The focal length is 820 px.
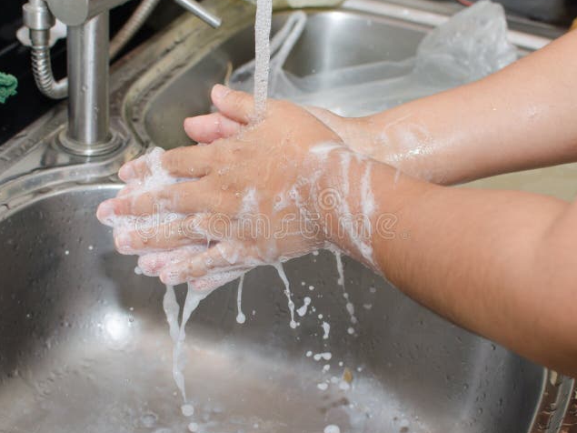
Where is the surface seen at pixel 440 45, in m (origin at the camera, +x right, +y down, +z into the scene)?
(0.24, -0.27, 1.31)

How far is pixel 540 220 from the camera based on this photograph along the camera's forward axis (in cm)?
50

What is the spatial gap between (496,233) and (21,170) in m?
0.60

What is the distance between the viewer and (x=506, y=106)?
785 millimetres

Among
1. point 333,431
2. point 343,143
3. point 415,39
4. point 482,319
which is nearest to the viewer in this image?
point 482,319

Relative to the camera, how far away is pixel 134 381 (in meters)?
0.96

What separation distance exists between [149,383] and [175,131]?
13.7 inches

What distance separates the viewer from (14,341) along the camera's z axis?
3.00ft

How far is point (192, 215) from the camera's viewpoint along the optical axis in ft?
2.54

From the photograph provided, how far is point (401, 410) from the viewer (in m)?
0.95

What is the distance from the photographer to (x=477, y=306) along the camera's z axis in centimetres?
53

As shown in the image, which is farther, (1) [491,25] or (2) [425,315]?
(1) [491,25]

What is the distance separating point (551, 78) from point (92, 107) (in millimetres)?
498

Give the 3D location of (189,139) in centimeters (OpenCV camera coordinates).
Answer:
(-13, -10, 111)

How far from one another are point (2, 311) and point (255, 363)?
303 mm

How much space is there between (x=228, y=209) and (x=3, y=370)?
0.36 metres

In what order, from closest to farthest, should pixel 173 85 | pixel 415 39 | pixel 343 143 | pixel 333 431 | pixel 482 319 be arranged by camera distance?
pixel 482 319 → pixel 343 143 → pixel 333 431 → pixel 173 85 → pixel 415 39

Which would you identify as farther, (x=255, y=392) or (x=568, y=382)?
(x=255, y=392)

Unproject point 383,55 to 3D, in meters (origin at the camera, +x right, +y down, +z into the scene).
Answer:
(0.16, -0.27, 1.35)

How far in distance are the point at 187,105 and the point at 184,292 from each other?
0.96ft

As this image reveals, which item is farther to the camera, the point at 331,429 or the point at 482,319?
the point at 331,429

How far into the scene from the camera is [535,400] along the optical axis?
76cm

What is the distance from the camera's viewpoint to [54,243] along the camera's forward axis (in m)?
0.93
